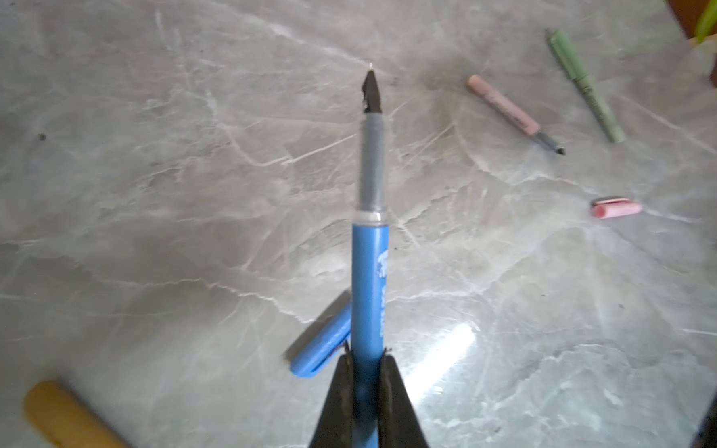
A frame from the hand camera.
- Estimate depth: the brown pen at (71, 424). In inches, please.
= 5.4
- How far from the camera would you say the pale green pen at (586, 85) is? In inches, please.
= 11.6
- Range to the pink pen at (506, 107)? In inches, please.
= 10.0
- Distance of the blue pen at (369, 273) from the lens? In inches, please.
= 3.3
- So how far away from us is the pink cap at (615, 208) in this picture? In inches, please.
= 10.7
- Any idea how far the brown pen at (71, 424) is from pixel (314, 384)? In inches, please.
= 4.7
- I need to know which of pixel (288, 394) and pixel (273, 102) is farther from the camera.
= pixel (273, 102)
